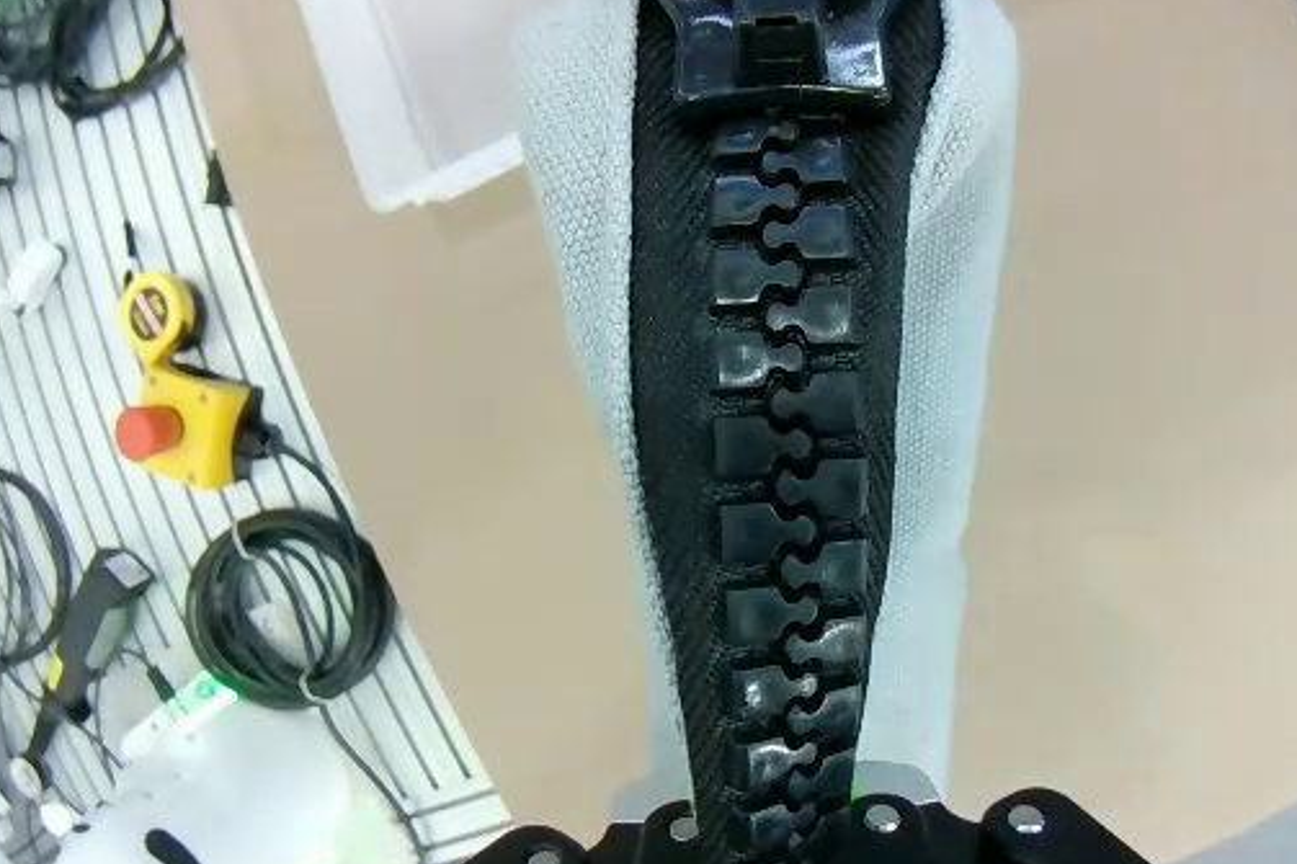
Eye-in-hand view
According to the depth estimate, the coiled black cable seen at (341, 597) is 62.3 cm from the camera.
